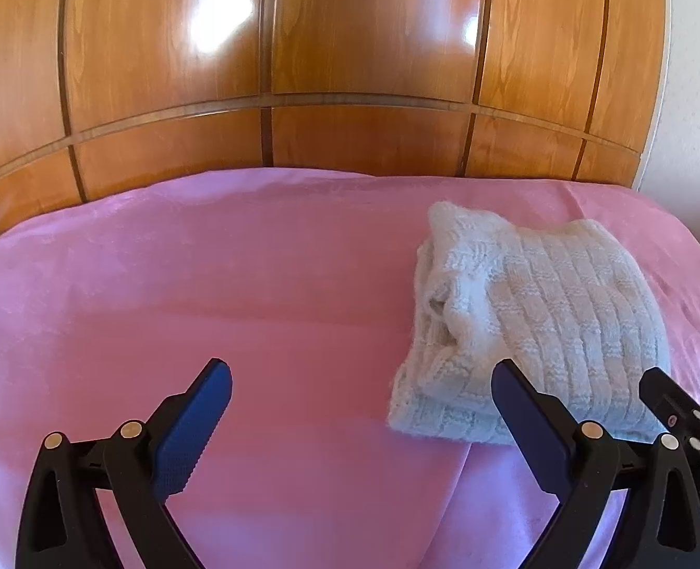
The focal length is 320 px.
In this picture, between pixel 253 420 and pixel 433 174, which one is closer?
pixel 253 420

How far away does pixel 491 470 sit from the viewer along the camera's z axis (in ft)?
0.574

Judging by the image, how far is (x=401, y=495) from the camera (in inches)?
6.61

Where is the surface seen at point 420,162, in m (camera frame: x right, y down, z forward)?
(0.130, -0.228, 0.561)

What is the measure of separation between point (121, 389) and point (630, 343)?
0.376 metres

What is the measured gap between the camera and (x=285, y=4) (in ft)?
1.153

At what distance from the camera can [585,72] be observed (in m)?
0.465

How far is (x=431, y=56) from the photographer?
0.439 metres

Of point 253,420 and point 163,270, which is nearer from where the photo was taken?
point 253,420

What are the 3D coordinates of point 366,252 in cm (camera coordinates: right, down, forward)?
(1.8, -3.5, 34.6)

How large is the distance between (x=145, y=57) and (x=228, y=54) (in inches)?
5.92

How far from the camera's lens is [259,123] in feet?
1.528

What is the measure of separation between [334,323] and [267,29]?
45.7cm

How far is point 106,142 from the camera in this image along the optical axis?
404mm

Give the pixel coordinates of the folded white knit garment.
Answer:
(545, 322)

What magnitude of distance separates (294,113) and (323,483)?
505 millimetres

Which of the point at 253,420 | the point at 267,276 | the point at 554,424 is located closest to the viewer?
the point at 554,424

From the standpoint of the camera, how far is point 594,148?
59.1cm
